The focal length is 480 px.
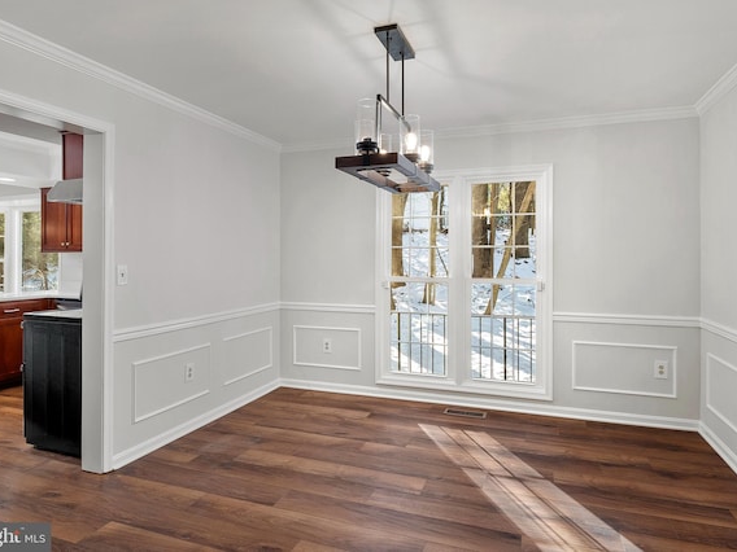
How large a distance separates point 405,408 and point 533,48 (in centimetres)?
304

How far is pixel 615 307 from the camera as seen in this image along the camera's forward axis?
3.92m

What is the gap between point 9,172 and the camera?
195 inches

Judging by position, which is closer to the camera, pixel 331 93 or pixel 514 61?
pixel 514 61

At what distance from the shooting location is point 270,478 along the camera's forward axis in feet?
9.69

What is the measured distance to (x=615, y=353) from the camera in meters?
3.92

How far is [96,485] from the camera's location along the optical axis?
2.88 metres

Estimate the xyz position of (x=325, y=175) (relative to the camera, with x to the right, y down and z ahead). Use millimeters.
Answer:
(-438, -1016, 4816)

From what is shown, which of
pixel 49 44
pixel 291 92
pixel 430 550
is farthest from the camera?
pixel 291 92

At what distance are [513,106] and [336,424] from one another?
2.90 meters

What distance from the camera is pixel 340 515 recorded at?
254cm

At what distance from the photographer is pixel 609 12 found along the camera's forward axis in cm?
227

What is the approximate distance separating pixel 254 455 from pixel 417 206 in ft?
8.53

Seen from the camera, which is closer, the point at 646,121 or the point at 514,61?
the point at 514,61

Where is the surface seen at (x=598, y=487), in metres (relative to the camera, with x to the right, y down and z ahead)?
(1.37, 1.26, 2.80)

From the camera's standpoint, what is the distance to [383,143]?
2.45 m

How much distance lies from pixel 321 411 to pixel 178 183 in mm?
2245

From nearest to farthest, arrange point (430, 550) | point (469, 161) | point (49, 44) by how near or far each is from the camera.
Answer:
point (430, 550) → point (49, 44) → point (469, 161)

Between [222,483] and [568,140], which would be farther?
[568,140]

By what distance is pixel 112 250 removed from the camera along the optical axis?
3.07 metres

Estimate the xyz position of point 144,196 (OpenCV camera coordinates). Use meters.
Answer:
(-1.55, -0.55, 3.32)

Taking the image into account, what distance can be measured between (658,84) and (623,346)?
2.01m

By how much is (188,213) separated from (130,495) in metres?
2.01
